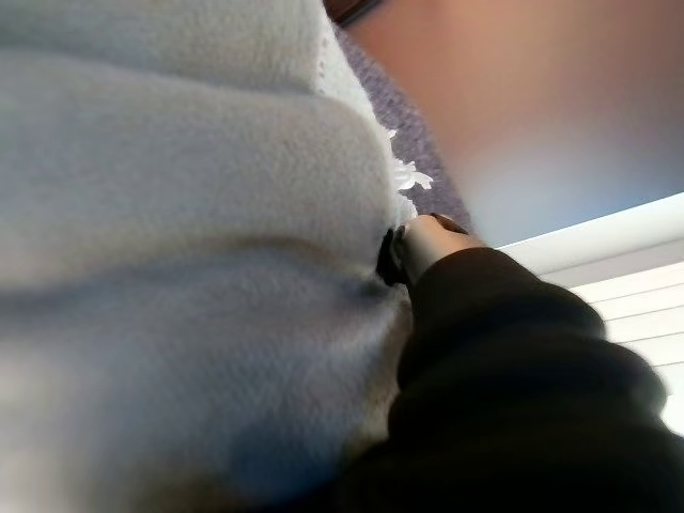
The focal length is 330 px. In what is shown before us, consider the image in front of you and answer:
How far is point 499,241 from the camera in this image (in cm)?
65.0
